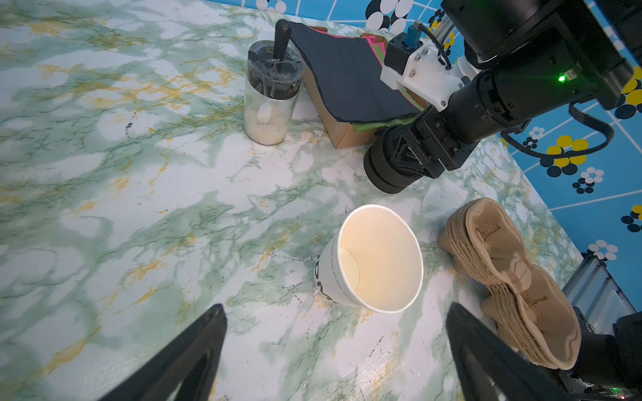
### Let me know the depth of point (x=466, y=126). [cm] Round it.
23 centimetres

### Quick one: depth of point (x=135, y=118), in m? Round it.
0.27 metres

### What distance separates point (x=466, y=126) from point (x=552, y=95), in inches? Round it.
3 inches

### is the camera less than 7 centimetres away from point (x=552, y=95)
Nope

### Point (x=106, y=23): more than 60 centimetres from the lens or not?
Nope

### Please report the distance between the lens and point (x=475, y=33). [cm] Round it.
18 centimetres

